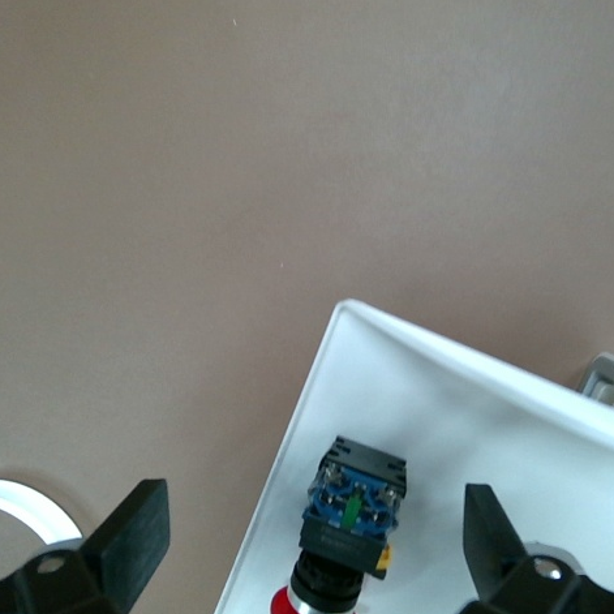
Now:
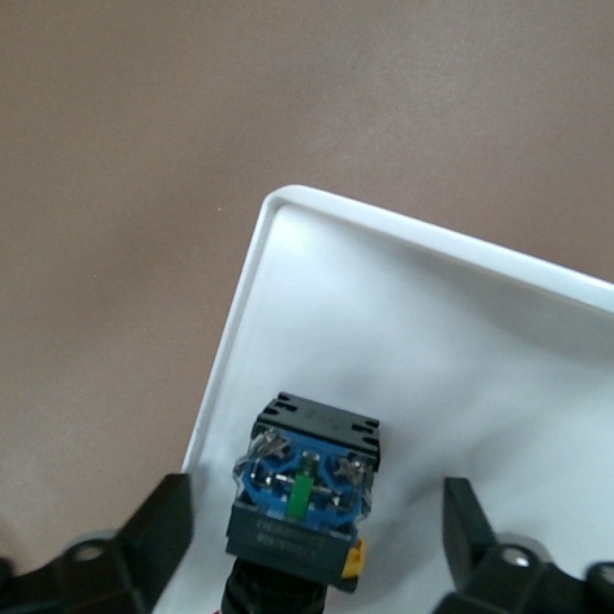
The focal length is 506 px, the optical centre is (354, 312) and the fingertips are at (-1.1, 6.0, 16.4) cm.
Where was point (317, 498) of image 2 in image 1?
[362, 514]
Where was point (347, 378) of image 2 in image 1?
[385, 430]
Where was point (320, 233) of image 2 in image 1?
[371, 332]
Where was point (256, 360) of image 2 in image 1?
[321, 414]
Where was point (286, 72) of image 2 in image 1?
[342, 158]
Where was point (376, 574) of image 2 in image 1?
[399, 568]
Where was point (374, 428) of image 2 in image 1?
[403, 466]
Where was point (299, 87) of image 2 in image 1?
[352, 171]
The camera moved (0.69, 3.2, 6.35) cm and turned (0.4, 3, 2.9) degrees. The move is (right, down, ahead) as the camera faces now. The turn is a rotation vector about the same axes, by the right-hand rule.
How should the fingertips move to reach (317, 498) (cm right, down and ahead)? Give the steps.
Match in image 1: (362, 514)
Lens distortion: small
Without the rotation = (362, 514) rotated by (-0.4, -3, -2.9) degrees = (346, 518)
Parallax in x = 346 − 317 = 29 px
Pixels from centre = 346 − 354 = -8 px
Depth = (focal length × move right − pixels from centre × move ahead) / parallax = (506 × 0.69 − (-8) × 6.35) / 29 = (349.14 − (-50.8)) / 29 = 399.94 / 29 = 13.8 cm
Right of the camera = (x − centre x) × depth / focal length = (317 − 354) × 13.8 / 506 = -1.0 cm
Down from the camera = (y − centre y) × depth / focal length = (498 − 312) × 13.8 / 506 = 5.1 cm
From the fingertips = (right, down, depth) − fingertips = (-1.0, 5.1, 13.8) − (-1.1, 6.0, 16.4) = (0.1, -0.9, -2.6) cm
Would the fingertips close on that exact spot? maybe
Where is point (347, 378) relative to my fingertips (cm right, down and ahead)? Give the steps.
Match in image 1: (385, 430)
Lens distortion: small
Without the rotation = (385, 430) rotated by (-0.4, -3, -2.9) degrees = (365, 432)
Parallax in y = 432 − 378 = 54 px
Pixels from centre = 432 − 312 = 120 px
Depth = (focal length × move down − pixels from centre × move ahead) / parallax = (506 × 3.2 − 120 × 6.35) / 54 = (1619.2 − 762) / 54 = 857.2 / 54 = 15.9 cm
Right of the camera = (x − centre x) × depth / focal length = (347 − 354) × 15.9 / 506 = -0.2 cm
Down from the camera = (y − centre y) × depth / focal length = (378 − 312) × 15.9 / 506 = 2.1 cm
From the fingertips = (right, down, depth) − fingertips = (-0.2, 2.1, 15.9) − (-1.1, 6.0, 16.4) = (0.9, -3.9, -0.5) cm
Would the fingertips close on that exact spot? no
